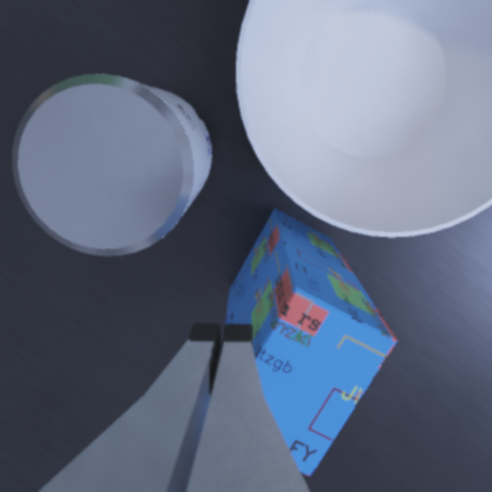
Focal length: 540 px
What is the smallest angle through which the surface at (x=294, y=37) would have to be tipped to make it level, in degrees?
49 deg
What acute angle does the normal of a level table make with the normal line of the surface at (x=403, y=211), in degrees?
68 deg
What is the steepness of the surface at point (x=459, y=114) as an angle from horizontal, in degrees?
48 deg
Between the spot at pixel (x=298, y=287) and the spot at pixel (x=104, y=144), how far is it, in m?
0.099 m
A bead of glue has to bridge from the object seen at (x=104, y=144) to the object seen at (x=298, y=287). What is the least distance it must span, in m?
0.045 m
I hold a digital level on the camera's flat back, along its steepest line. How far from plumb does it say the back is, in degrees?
77 deg
